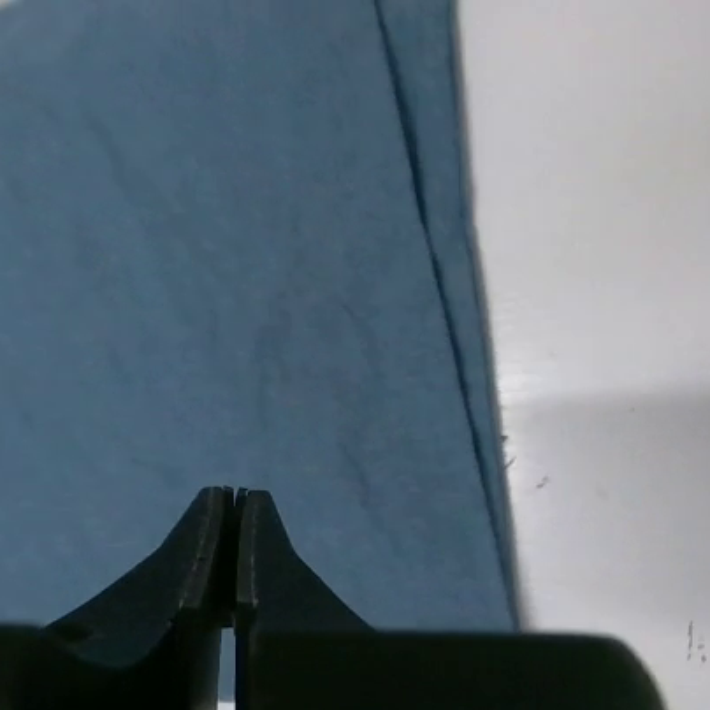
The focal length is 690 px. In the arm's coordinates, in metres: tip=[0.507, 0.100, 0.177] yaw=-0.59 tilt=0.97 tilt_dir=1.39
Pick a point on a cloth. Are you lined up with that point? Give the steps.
Cloth: at (132, 253)
Where the gripper would land if lowered straight down: (440, 461)
Gap right in the image ≈ -0.152 m
Gap up in the image ≈ 0.098 m
Image right, in the arm's axes = (cos(yaw), sin(yaw)) = (cos(-0.59), sin(-0.59)) = (0.831, -0.556)
Image up, in the arm's axes = (-sin(yaw), cos(yaw)) = (0.556, 0.831)
Move = gap right × image right + gap up × image up = -0.152 × (0.831, -0.556) + 0.098 × (0.556, 0.831) = (-0.072, 0.166) m
Goal = tip + move = (0.507, 0.100) + (-0.072, 0.166) = (0.435, 0.266) m
Length of the move = √((-0.072)² + 0.166²) = 0.181 m
Lined up (within 0.02 m)? 0.181 ≥ 0.02, so no
